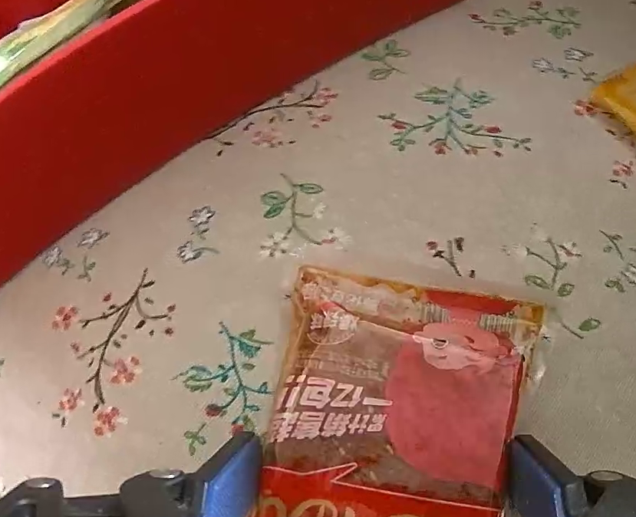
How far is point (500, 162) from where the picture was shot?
0.197 m

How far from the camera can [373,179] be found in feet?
0.660

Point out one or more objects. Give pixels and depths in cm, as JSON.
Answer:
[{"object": "red box", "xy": [195, 87], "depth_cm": 20.0}, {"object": "red packet", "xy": [402, 394], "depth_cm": 14.4}]

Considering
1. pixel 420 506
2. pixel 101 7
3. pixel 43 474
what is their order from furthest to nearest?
pixel 101 7
pixel 43 474
pixel 420 506

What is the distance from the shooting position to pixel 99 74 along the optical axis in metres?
0.172

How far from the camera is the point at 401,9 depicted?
230mm

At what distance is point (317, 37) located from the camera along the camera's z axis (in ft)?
0.705

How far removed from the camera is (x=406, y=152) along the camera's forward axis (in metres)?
0.205

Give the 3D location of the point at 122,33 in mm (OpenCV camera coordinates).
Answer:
(-64, -73, 166)

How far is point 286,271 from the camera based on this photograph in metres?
0.188

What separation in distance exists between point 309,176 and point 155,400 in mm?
94

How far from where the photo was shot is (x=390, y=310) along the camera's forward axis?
157mm

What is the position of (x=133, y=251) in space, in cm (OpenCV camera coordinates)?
(-6.7, -0.3, 20.2)

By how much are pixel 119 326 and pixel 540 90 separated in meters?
0.183

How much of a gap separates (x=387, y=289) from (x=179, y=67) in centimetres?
10.6

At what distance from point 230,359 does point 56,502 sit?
9.5cm

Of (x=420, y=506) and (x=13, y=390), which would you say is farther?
(x=13, y=390)
